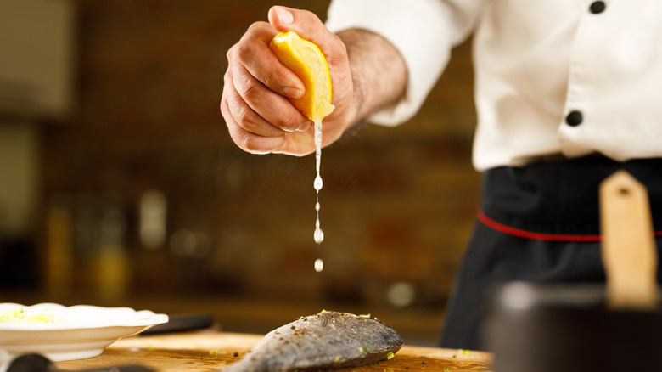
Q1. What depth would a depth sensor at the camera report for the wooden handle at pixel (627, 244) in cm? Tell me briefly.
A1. About 56.6 centimeters.

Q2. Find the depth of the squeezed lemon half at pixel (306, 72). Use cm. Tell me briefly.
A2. Approximately 78.0 centimeters.

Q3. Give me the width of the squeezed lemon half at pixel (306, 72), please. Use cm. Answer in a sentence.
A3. I'd put it at 3.7 centimeters.

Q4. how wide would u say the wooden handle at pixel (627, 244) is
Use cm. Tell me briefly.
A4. Close to 2.6 centimeters.

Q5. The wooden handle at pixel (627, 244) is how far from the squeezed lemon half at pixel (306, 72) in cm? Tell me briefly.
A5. Roughly 29.5 centimeters in a straight line.

